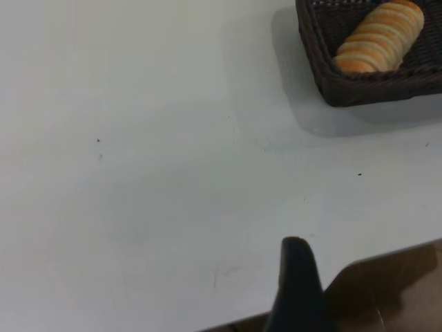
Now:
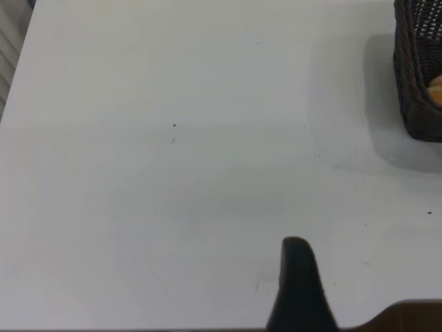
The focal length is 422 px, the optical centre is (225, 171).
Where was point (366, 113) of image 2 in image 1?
[284, 90]
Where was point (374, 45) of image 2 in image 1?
[279, 20]
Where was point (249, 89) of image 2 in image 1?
[167, 87]
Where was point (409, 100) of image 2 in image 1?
[320, 73]
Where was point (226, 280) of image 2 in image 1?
[183, 284]
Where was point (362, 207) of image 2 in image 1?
[298, 182]
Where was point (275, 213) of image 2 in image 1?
[217, 207]
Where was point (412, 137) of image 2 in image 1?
[331, 105]
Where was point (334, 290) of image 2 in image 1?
hidden
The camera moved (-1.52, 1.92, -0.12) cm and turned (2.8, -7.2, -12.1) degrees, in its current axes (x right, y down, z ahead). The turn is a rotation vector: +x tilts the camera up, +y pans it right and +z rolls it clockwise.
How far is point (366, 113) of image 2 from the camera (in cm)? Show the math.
Match in image 1: (284, 90)
Lens distortion: small
Without the rotation = (284, 90) rotated by (-2.8, 7.2, 12.1) degrees = (352, 129)
Disparity in y = 129 − 113 = 16 px
Pixels from centre = 129 − 171 = -42 px
Depth = (focal length × move down − pixels from centre × move ahead) ÷ disparity = (422 × 1.92 − (-42) × (-0.12)) ÷ 16 = (810.24 − 5.04) ÷ 16 = 805.2 ÷ 16 = 50.3 cm
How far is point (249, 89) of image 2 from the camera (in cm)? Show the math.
Match in image 1: (167, 87)
Lens distortion: small
Without the rotation = (167, 87) rotated by (-2.8, 7.2, 12.1) degrees = (237, 104)
Disparity in y = 104 − 89 = 15 px
Pixels from centre = 104 − 171 = -67 px
Depth = (focal length × move down − pixels from centre × move ahead) ÷ disparity = (422 × 1.92 − (-67) × (-0.12)) ÷ 15 = (810.24 − 8.04) ÷ 15 = 802.2 ÷ 15 = 53.5 cm
